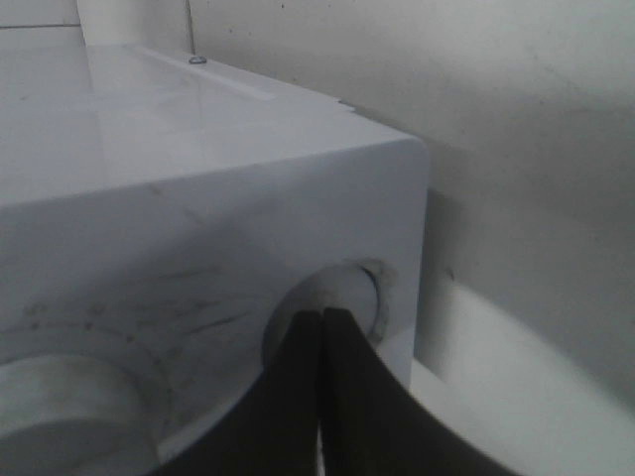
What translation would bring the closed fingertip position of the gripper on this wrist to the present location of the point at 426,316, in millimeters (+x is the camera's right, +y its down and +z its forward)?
(35, 1, 43)

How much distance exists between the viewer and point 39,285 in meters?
0.08

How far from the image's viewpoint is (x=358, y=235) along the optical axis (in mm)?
116

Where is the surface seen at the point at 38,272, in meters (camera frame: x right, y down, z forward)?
(-0.046, 0.009, 0.083)

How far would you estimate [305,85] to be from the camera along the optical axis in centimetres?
20.5

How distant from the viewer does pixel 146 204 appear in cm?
8.9

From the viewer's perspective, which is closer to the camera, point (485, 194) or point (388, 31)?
point (485, 194)

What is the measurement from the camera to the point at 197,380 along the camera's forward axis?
4.19 inches

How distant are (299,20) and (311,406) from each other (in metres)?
0.17

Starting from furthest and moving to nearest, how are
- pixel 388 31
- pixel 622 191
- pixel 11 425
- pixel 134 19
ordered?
pixel 134 19 > pixel 388 31 > pixel 622 191 > pixel 11 425

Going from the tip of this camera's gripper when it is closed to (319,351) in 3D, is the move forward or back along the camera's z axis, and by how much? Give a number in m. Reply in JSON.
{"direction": "back", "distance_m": 0.023}

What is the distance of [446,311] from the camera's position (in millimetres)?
154

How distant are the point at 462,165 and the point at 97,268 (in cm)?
9.5

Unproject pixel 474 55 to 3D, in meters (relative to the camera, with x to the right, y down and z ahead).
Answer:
(0.040, -0.041, 0.126)

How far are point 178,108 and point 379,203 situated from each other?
0.223ft

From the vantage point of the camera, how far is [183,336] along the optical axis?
0.331 ft

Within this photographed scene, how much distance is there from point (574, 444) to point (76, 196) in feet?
0.41

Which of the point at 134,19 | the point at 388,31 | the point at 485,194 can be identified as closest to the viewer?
the point at 485,194

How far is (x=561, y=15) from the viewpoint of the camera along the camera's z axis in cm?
10.4

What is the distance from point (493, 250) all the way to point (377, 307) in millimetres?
35

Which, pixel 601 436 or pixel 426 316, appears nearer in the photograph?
pixel 601 436

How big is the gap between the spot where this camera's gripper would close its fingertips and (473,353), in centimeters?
5.4

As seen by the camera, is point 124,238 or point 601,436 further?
point 601,436

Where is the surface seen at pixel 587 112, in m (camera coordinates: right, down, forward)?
(0.056, -0.022, 0.103)

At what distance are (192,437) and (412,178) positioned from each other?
0.08 m

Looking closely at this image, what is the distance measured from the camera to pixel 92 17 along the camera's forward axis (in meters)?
0.69

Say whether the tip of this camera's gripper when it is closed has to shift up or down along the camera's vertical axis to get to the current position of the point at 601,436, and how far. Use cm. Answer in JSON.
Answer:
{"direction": "down", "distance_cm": 1.9}
